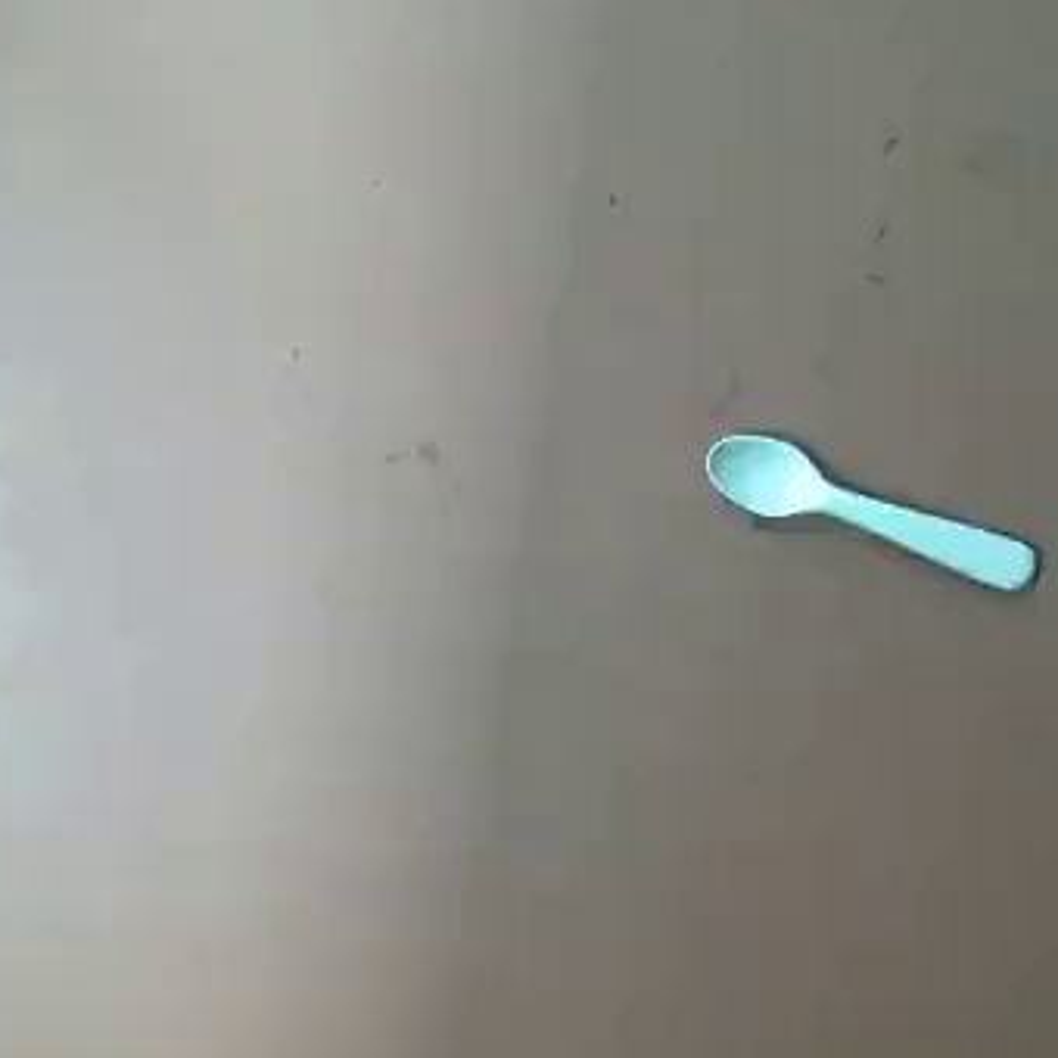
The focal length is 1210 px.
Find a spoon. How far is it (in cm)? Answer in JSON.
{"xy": [872, 518], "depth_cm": 54.3}
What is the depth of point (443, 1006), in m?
0.607
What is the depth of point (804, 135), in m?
0.513
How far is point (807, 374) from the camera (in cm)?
53.5
